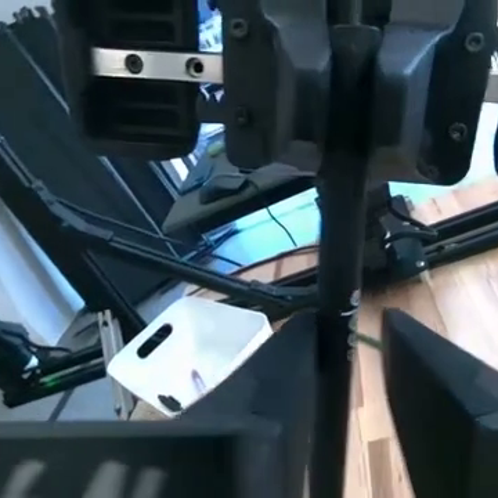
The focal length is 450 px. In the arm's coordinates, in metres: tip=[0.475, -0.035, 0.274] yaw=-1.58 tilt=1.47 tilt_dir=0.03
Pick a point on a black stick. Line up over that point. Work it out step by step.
Black stick: at (343, 83)
Spot straight below the gripper: (354, 325)
Gap right in the picture ≈ 0.017 m, after correcting for the viewing angle (in raw pixels, the point is left of the landing spot)
Gap up in the picture ≈ 0.008 m
Picture right, in the arm's axes = (cos(yaw), sin(yaw)) = (cos(-1.58), sin(-1.58)) = (-0.009, -1.000)
Picture up, in the arm's axes = (-sin(yaw), cos(yaw)) = (1.000, -0.009)
Move = gap right * picture right + gap up * picture up = 0.017 * (-0.009, -1.000) + 0.008 * (1.000, -0.009) = (0.008, -0.017) m
Goal = tip + move = (0.475, -0.035) + (0.008, -0.017) = (0.483, -0.052) m
Length of the move = sqrt(0.008^2 + (-0.017)^2) = 0.019 m
Lined up already (within 0.02 m)? 0.019 < 0.02, so yes
